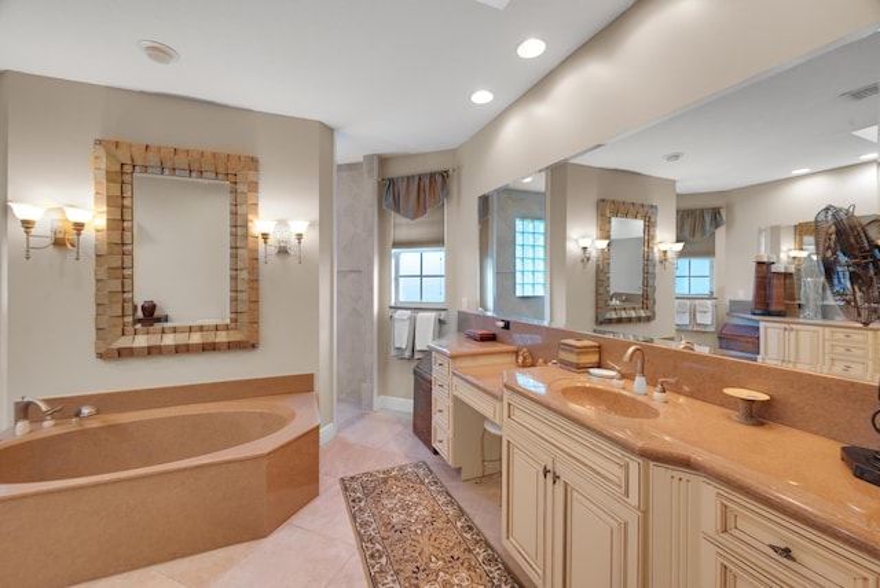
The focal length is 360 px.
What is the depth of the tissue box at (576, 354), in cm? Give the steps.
Edges: (557, 354), (601, 354)
True span ≈ 22.7 cm
Span in pixels = 601 − 557 = 44 px
Depth = focal length × true span / span in pixels = 360 × 22.7 / 44 = 185.7 cm
